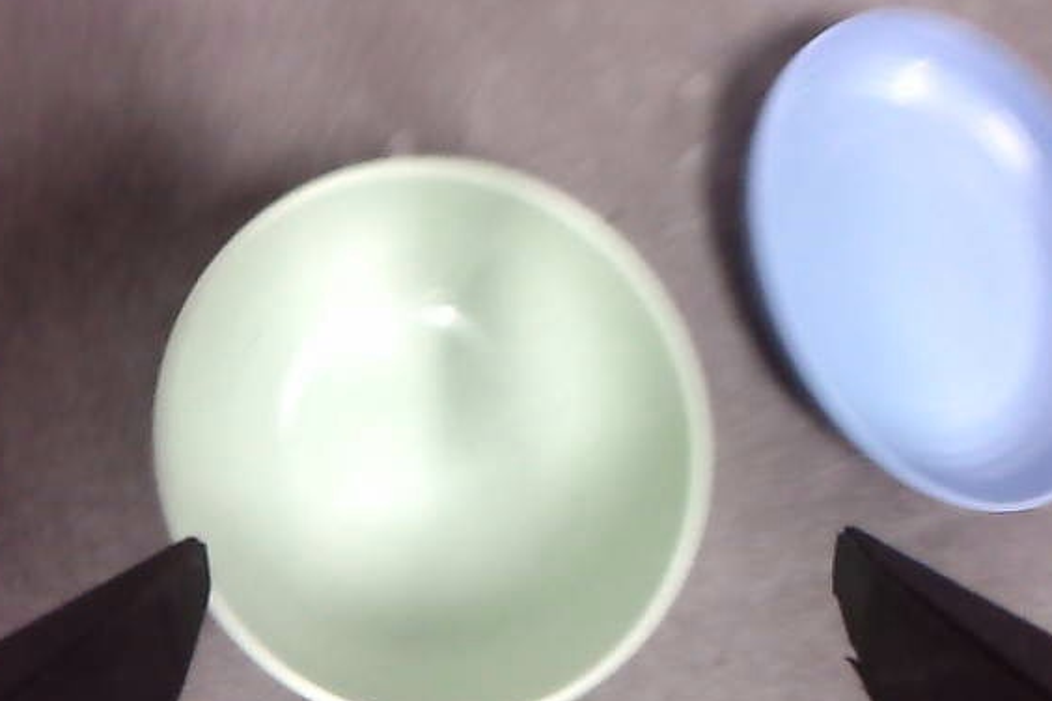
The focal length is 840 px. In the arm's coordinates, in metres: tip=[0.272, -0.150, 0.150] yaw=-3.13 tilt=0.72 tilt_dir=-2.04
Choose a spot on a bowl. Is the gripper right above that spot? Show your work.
Bowl: pixel (428, 446)
Going straight down, the gripper lands at: (364, 573)
Gap right in the picture ≈ 0.019 m
Gap up in the picture ≈ 0.037 m
Picture right, in the arm's axes = (cos(yaw), sin(yaw)) = (cos(-3.13), sin(-3.13)) = (-1.000, -0.012)
Picture up, in the arm's axes = (-sin(yaw), cos(yaw)) = (0.012, -1.000)
Move = gap right × picture right + gap up × picture up = 0.019 × (-1.000, -0.012) + 0.037 × (0.012, -1.000) = (-0.019, -0.037) m
Goal = tip + move = (0.272, -0.150) + (-0.019, -0.037) = (0.253, -0.187) m
Distance to move = √((-0.019)² + (-0.037)²) = 0.042 m
Lined up (within 0.02 m)? 0.042 ≥ 0.02, so no
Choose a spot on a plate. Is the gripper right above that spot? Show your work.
Plate: pixel (931, 261)
Going straight down, the gripper lands at: (364, 573)
Gap right in the picture ≈ 0.226 m
Gap up in the picture ≈ 0.122 m
Picture right, in the arm's axes = (cos(yaw), sin(yaw)) = (cos(-3.13), sin(-3.13)) = (-1.000, -0.012)
Picture up, in the arm's axes = (-sin(yaw), cos(yaw)) = (0.012, -1.000)
Move = gap right × picture right + gap up × picture up = 0.226 × (-1.000, -0.012) + 0.122 × (0.012, -1.000) = (-0.225, -0.125) m
Goal = tip + move = (0.272, -0.150) + (-0.225, -0.125) = (0.047, -0.275) m
Distance to move = √((-0.225)² + (-0.125)²) = 0.257 m
Lined up (within 0.02 m)? 0.257 ≥ 0.02, so no
